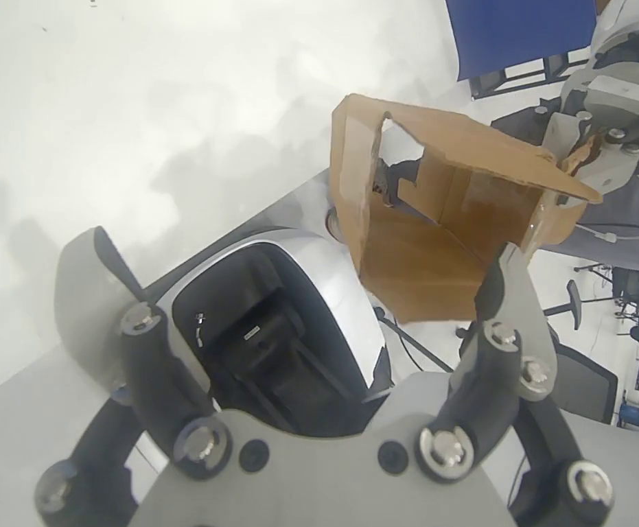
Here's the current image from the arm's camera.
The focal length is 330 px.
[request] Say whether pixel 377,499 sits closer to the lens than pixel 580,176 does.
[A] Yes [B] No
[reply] A
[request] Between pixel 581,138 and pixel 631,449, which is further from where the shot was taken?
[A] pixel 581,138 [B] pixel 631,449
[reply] B
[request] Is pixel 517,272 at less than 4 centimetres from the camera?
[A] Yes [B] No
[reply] B
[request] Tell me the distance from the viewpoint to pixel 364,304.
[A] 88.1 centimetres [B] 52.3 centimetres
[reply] A
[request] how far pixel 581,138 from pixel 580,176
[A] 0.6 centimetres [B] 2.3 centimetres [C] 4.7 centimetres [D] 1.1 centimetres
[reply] B
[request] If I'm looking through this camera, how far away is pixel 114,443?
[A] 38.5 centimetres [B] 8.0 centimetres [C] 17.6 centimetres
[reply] B
